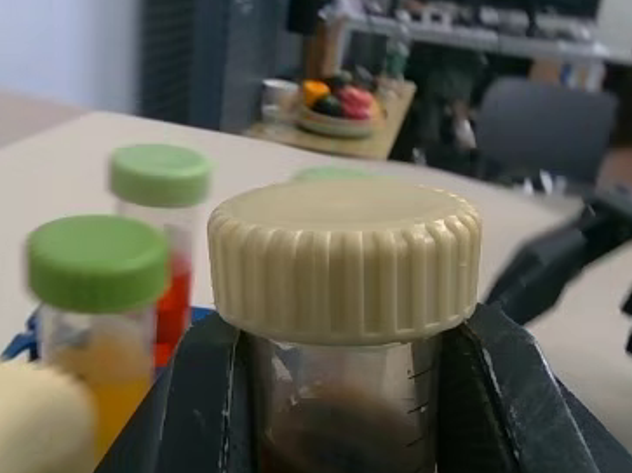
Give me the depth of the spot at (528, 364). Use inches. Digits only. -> 2.9
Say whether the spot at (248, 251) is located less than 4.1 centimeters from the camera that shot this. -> nope
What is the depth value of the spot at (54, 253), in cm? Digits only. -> 15.9
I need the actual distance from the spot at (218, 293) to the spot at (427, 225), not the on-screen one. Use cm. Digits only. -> 2.5
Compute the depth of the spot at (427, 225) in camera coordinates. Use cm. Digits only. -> 7.5
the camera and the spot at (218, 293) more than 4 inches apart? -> nope
